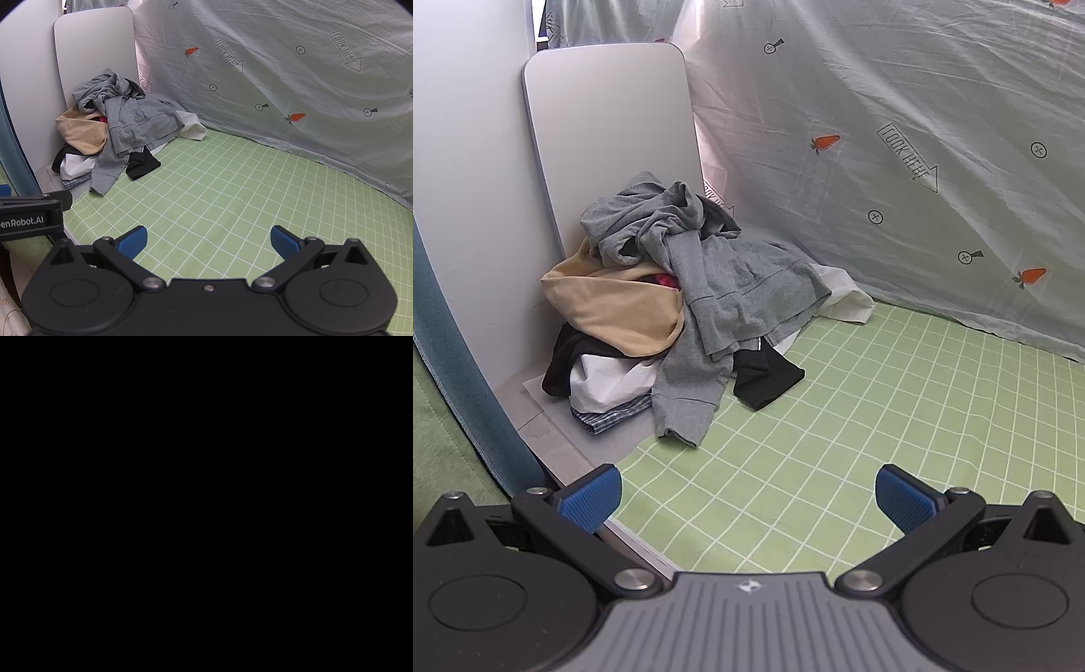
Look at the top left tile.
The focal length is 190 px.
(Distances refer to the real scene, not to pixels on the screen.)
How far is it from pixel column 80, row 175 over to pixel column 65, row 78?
39.7 cm
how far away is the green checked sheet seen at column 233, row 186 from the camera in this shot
51.8 cm
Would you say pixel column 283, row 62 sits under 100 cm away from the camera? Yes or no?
Yes
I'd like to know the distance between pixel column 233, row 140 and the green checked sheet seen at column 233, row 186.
24.7 cm
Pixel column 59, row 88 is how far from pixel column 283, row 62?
82.1 cm
